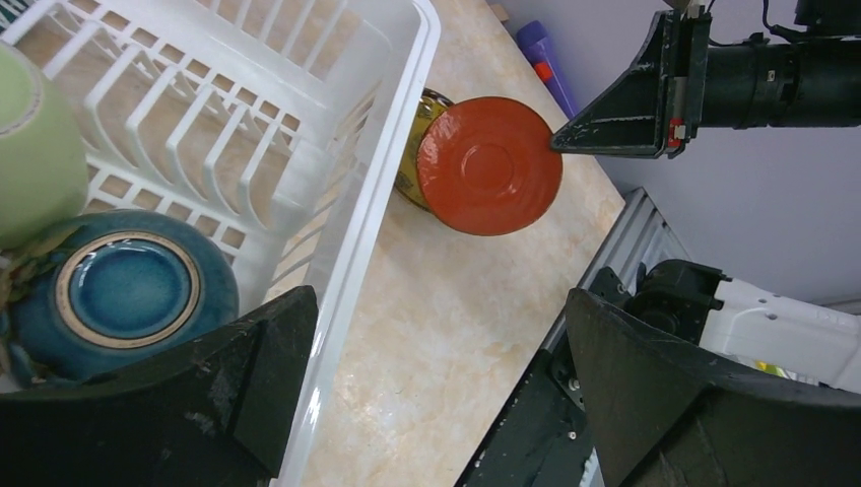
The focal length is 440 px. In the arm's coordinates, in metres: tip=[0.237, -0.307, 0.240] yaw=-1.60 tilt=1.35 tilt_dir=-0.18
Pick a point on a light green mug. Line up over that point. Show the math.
Light green mug: pixel (43, 157)
Spot straight below the gripper: (346, 342)
Error right in the image ≈ -0.141 m
Error up in the image ≈ 0.076 m
Image right, in the arm's axes = (cos(yaw), sin(yaw)) = (cos(-1.60), sin(-1.60)) = (-0.029, -1.000)
Image up, in the arm's axes = (-sin(yaw), cos(yaw)) = (1.000, -0.029)
Move = error right × image right + error up × image up = -0.141 × (-0.029, -1.000) + 0.076 × (1.000, -0.029) = (0.080, 0.139) m
Goal = tip + move = (0.237, -0.307) + (0.080, 0.139) = (0.317, -0.168) m
Distance to move = √(0.080² + 0.139²) = 0.160 m
Lined up already (within 0.02 m)? 0.160 ≥ 0.02, so no
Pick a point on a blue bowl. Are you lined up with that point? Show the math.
Blue bowl: pixel (124, 281)
Spot straight below the gripper: (346, 342)
Error right in the image ≈ -0.097 m
Error up in the image ≈ 0.030 m
Image right, in the arm's axes = (cos(yaw), sin(yaw)) = (cos(-1.60), sin(-1.60)) = (-0.029, -1.000)
Image up, in the arm's axes = (-sin(yaw), cos(yaw)) = (1.000, -0.029)
Move = error right × image right + error up × image up = -0.097 × (-0.029, -1.000) + 0.030 × (1.000, -0.029) = (0.033, 0.096) m
Goal = tip + move = (0.237, -0.307) + (0.033, 0.096) = (0.270, -0.211) m
Distance to move = √(0.033² + 0.096²) = 0.102 m
Lined up (within 0.02 m)? 0.102 ≥ 0.02, so no
